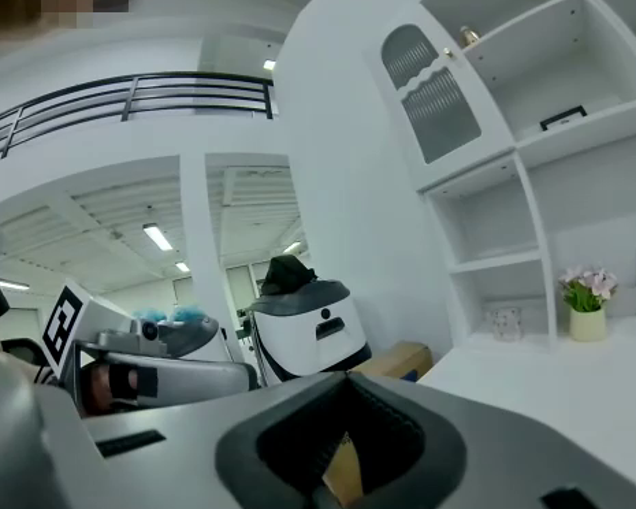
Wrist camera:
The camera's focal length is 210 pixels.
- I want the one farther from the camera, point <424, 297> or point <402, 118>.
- Point <424, 297>.
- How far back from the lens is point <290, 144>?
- 1967mm.
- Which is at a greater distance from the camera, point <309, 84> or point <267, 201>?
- Point <267, 201>.
